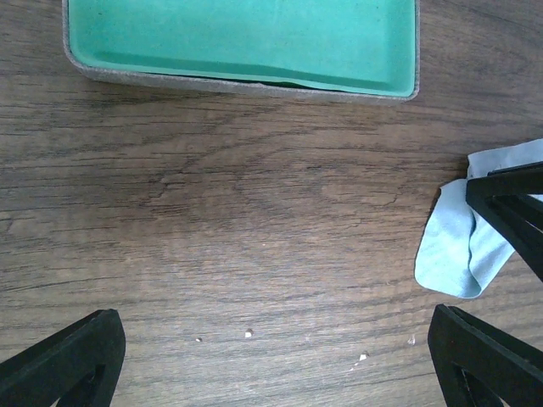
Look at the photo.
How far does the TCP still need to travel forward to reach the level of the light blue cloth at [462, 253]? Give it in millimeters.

101 mm or so.

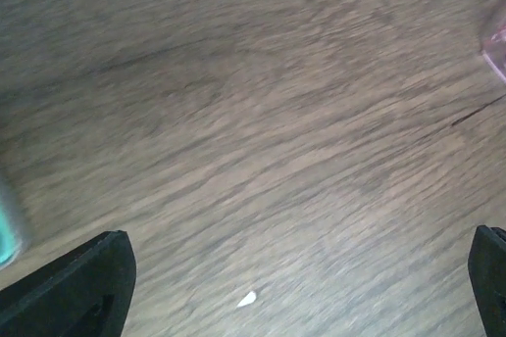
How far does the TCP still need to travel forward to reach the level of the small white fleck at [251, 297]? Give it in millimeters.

63 mm or so.

